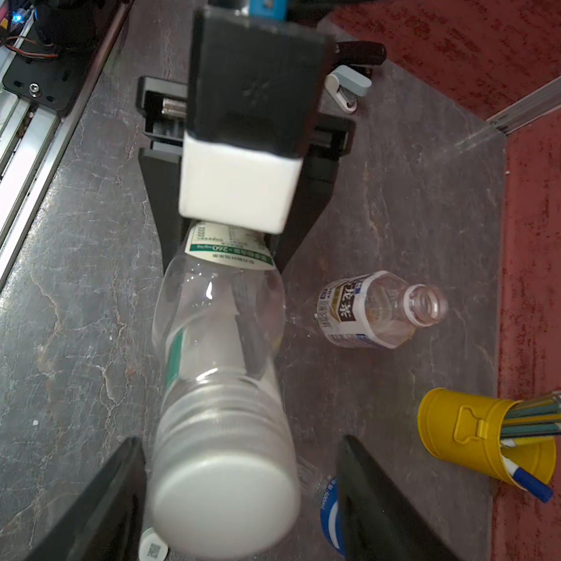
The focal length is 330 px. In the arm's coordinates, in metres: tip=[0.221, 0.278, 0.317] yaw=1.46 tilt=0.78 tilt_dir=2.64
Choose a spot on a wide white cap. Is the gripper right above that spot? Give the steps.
Wide white cap: pixel (225, 490)
Spot straight below the gripper: (238, 457)
Gap right in the picture ~ -0.008 m
Gap up in the picture ~ -0.003 m
Picture right, in the arm's axes = (cos(yaw), sin(yaw)) = (cos(1.46), sin(1.46)) = (0.111, 0.994)
Picture up, in the arm's axes = (-sin(yaw), cos(yaw)) = (-0.994, 0.111)
Move = gap right * picture right + gap up * picture up = -0.008 * (0.111, 0.994) + (-0.003) * (-0.994, 0.111) = (0.002, -0.008) m
Goal = tip + move = (0.221, 0.278) + (0.002, -0.008) = (0.223, 0.270) m
Length of the move = sqrt(0.002**2 + (-0.008)**2) = 0.008 m
Lined up (within 0.02 m)? 0.008 < 0.02, so yes
